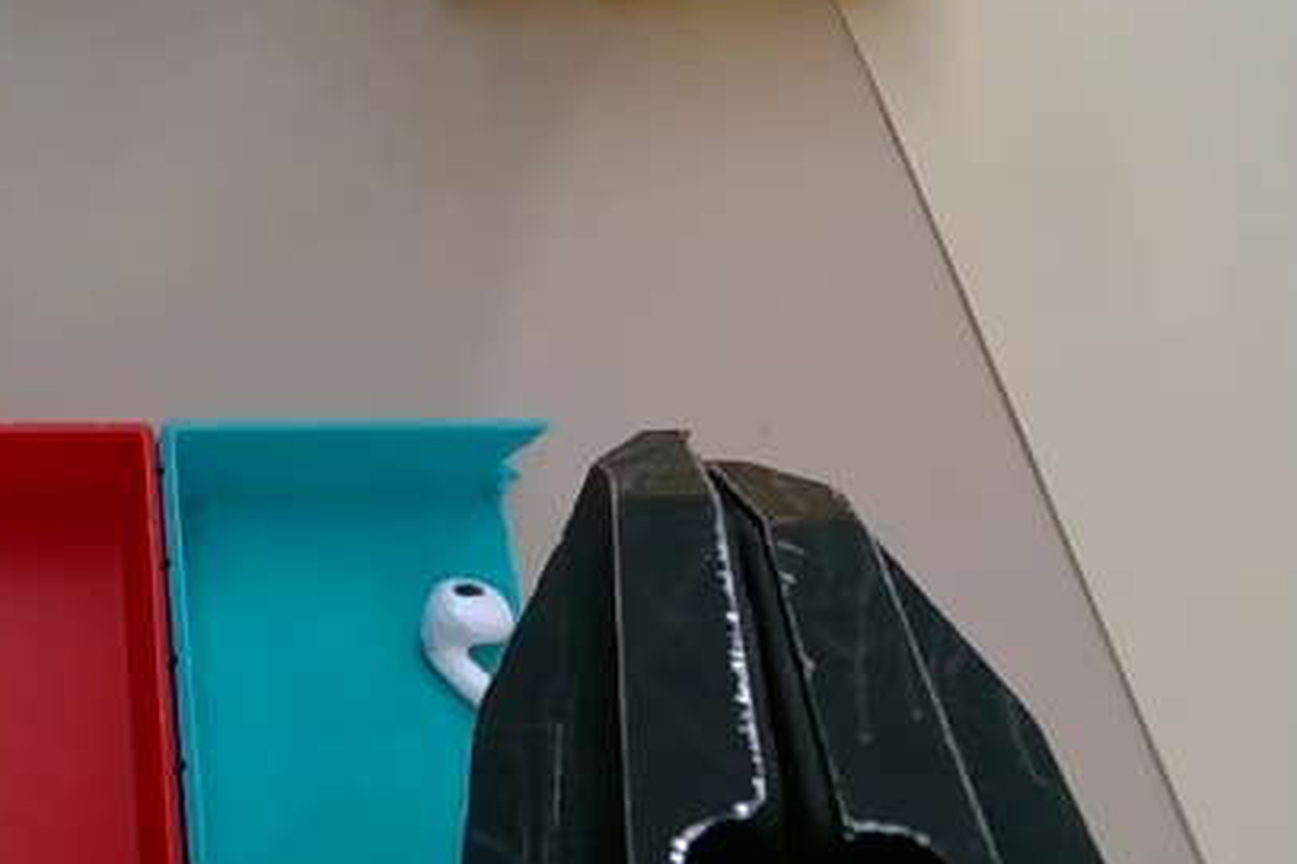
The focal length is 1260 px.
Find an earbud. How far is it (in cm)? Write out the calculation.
Pixel: (466, 616)
Edge pixels: (443, 673), (484, 583)
Apparent span = √((484 − 443)² + (673 − 583)²) = 99 px
True span ≈ 1.8 cm
Distance from the camera = focal length × true span / apparent span = 1260 × 1.8 / 99 = 22.9 cm
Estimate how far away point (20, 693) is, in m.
0.209
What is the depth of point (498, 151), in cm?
30.2
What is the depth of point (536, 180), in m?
0.304
